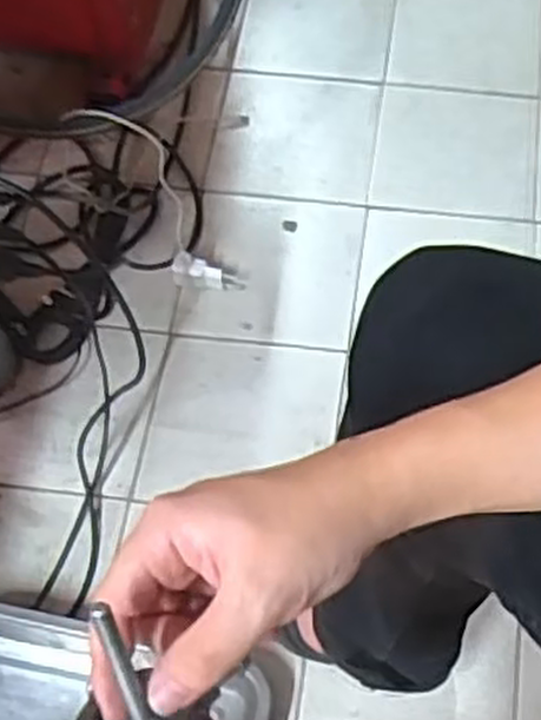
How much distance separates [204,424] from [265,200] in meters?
0.305

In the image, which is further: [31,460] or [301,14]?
[301,14]

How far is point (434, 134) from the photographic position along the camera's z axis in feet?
4.013

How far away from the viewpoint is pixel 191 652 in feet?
1.101

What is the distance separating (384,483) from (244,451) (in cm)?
68.3

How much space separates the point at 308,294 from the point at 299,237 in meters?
0.084

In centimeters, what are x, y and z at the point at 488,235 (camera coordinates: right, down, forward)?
(26.9, -15.3, 115.4)

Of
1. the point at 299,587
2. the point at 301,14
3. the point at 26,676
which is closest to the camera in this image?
the point at 299,587

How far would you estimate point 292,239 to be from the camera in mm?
1147

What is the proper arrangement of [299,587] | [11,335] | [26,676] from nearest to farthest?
[299,587]
[26,676]
[11,335]

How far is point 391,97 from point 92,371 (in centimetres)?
54.1

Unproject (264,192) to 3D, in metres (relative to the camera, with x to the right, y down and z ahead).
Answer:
(-0.005, -0.203, 1.179)

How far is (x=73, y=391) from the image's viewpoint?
1.060 meters

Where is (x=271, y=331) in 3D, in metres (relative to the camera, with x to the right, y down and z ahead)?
(0.003, -0.031, 1.081)

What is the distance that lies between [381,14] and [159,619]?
3.786 ft

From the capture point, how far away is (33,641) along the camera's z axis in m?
0.891

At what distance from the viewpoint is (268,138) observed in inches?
48.49

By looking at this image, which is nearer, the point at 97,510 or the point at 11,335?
the point at 97,510

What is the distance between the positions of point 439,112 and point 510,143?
0.105 m

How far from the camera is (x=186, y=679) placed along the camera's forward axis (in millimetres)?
335

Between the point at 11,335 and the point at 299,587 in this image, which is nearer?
the point at 299,587

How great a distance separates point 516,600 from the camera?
44.4 cm

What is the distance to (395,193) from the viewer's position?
3.822 feet
